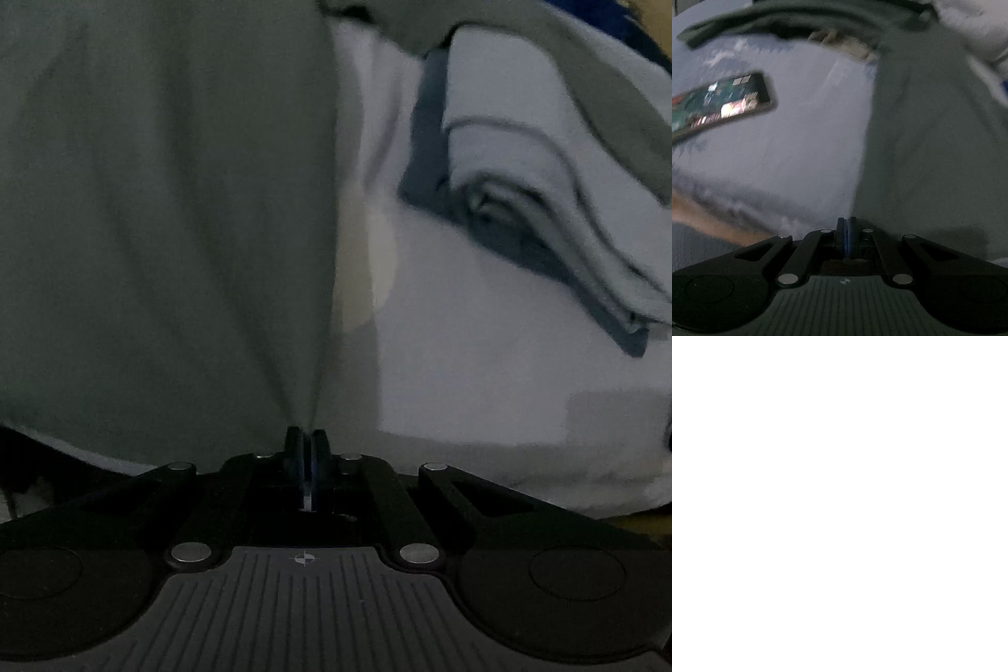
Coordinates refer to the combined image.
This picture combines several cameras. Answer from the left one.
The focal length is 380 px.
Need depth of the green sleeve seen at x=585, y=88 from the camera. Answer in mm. The camera is 227 millimeters from the green sleeve seen at x=585, y=88.
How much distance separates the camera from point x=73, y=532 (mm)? Roughly 48 millimeters from the viewpoint.
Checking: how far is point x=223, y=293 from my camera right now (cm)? Somewhere near 17.0 centimeters.
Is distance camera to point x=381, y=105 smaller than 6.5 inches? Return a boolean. false
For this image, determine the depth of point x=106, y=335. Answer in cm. Its depth is about 16.0 centimeters.
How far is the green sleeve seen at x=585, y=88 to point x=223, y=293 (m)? approx 0.328 meters
